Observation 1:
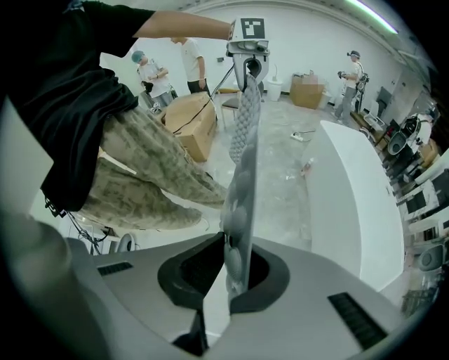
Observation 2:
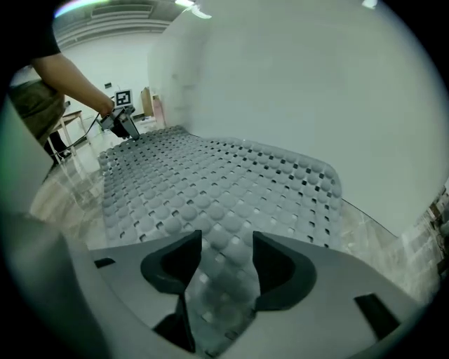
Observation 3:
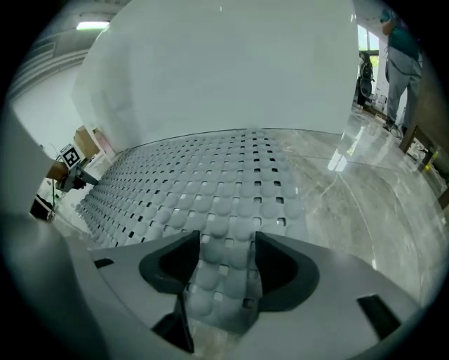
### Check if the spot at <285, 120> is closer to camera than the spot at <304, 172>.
No.

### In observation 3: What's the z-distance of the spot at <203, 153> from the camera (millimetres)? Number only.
207

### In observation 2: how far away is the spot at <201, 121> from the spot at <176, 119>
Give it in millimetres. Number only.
212

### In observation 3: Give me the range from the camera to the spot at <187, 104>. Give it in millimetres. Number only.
264

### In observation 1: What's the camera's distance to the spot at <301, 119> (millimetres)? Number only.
1728

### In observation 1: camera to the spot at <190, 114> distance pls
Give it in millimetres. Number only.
1163

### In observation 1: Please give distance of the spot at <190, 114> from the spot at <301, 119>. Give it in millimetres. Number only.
2107

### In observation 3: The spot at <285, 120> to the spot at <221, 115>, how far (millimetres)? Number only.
184

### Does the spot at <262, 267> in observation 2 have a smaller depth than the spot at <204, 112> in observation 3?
Yes.

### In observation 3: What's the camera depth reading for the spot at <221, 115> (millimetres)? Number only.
276

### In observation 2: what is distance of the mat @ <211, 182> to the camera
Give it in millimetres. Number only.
188

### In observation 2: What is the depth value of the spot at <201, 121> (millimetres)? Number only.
353

